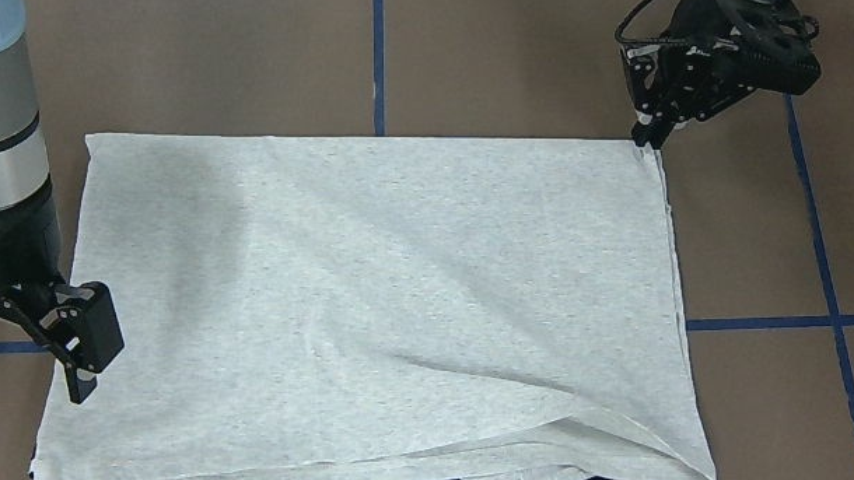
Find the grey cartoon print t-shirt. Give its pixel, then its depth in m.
(336, 349), 0.809 m
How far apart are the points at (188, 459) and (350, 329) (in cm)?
16.7
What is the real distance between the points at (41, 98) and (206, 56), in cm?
15.8
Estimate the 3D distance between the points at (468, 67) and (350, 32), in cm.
12.2
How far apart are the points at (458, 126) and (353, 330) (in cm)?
22.5
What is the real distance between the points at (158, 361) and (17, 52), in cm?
34.5
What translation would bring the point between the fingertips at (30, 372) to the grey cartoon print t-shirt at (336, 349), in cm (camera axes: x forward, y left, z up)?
11.0, -20.9, 0.1
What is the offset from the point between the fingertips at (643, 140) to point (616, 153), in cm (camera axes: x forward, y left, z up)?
-0.6, 2.6, -1.2
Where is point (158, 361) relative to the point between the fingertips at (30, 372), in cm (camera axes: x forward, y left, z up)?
10.8, -6.1, -0.9
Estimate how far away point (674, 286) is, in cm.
84.3
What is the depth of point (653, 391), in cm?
79.9
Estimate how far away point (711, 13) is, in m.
0.772
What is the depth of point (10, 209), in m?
0.573
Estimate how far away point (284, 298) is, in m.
0.840
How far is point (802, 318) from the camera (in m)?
0.856
